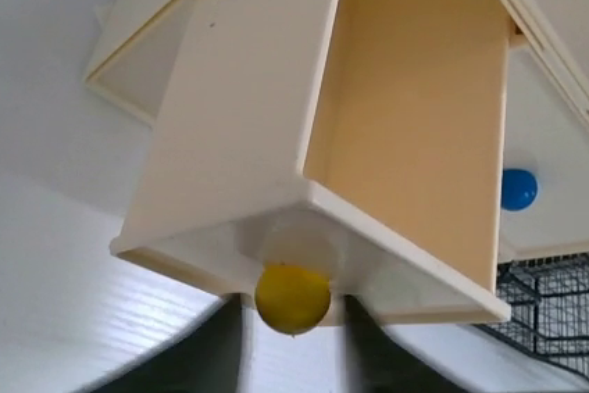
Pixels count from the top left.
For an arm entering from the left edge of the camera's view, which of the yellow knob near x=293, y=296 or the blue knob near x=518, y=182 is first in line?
the yellow knob
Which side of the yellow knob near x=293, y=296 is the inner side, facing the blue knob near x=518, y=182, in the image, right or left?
right
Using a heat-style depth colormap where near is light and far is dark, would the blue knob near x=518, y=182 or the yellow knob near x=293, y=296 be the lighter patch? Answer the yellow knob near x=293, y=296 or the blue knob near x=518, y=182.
the yellow knob
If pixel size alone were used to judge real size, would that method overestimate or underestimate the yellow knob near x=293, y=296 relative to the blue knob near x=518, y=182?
overestimate
